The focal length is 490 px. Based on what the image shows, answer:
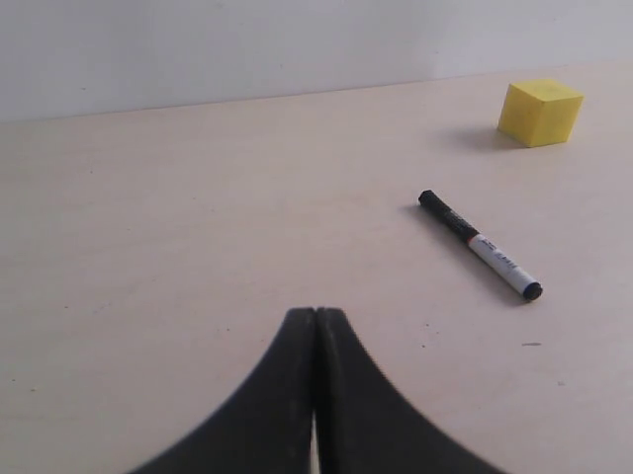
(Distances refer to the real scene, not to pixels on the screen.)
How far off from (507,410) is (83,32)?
1.862ft

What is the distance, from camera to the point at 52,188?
0.479 metres

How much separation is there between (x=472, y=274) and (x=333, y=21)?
407 millimetres

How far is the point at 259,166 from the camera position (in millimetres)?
526

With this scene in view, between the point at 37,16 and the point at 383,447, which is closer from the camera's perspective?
the point at 383,447

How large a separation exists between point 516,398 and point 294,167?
1.028ft

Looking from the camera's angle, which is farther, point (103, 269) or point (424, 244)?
point (424, 244)

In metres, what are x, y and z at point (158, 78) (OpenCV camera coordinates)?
(-0.197, -0.173, 0.618)

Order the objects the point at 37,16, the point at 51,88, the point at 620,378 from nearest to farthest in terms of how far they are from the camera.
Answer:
the point at 620,378 < the point at 37,16 < the point at 51,88

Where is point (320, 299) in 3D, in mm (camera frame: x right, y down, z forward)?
(5, 64, 368)

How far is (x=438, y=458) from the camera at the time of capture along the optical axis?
2.42 inches

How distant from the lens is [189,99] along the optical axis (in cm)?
64.7

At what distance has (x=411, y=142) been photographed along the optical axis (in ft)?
1.907

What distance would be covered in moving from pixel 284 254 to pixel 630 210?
0.340 metres

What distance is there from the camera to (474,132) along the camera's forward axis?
0.608 metres

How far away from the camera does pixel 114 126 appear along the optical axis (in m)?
0.592

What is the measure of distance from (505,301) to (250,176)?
0.898 feet

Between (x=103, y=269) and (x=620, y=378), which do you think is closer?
(x=620, y=378)

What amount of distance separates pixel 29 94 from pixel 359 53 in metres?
0.422

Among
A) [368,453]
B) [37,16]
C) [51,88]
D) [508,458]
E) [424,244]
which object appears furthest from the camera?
[51,88]

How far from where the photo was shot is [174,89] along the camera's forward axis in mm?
633

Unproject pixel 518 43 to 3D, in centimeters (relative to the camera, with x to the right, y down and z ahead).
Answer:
(31.6, -26.6, 76.2)

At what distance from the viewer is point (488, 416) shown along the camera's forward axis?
0.294m
